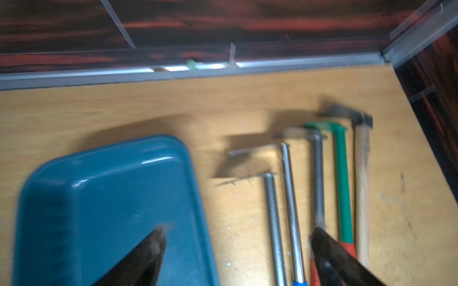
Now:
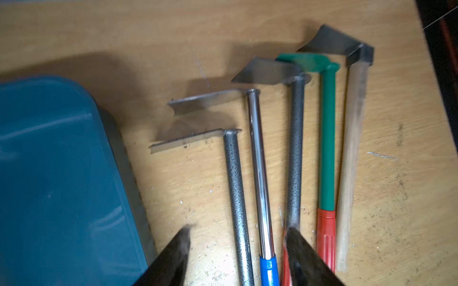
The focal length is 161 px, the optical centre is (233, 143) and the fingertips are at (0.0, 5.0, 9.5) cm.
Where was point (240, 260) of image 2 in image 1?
[277, 282]
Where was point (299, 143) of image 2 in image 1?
[321, 185]
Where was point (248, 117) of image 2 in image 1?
[281, 164]
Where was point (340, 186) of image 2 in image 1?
[356, 223]
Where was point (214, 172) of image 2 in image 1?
[255, 205]
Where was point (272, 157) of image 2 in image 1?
[299, 195]
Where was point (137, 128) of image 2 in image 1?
[199, 168]
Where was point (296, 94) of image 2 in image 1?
[317, 148]
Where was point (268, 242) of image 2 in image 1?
[299, 267]
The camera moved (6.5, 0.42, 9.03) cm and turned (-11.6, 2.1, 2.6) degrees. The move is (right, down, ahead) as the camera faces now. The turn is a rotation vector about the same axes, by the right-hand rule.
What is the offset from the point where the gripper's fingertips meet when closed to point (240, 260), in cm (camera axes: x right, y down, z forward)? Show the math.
In image 1: (277, 282)
Lens distortion: small
With the camera's turn undone = (277, 282) rotated by (11.6, -2.1, -2.6) degrees = (270, 230)
Disparity in x = 270 - 240 = 30 px
Pixels from centre = 270 - 233 = 37 px
Depth = (focal length * move right - pixels from centre * move ahead) / disparity = (161 * 6.5 - 37 * 9.03) / 30 = (1046.5 - 334.11) / 30 = 712.39 / 30 = 23.7 cm
Right of the camera ~ 1.0 cm
Down from the camera ~ 16.2 cm
Offset = (right, down, depth) - fingertips = (1.0, 16.2, 23.7) - (0.0, 5.0, 9.5) = (1.0, 11.2, 14.2) cm
Between the fingers? no
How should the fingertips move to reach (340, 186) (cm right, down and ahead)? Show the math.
In image 1: (356, 223)
Lens distortion: small
With the camera's turn undone = (356, 223) rotated by (11.6, -2.1, -2.6) degrees = (341, 179)
Disparity in y = 179 - 186 = -7 px, too small to triangulate
Depth ~ 26.8 cm
Right of the camera ~ 17.9 cm
Down from the camera ~ 6.7 cm
Offset = (right, down, depth) - fingertips = (17.9, 6.7, 26.8) - (0.0, 5.0, 9.5) = (17.9, 1.7, 17.3) cm
Between the fingers? no
